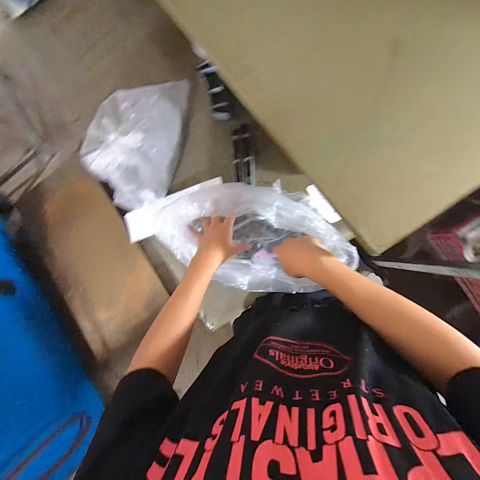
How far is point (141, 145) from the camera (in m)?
0.579
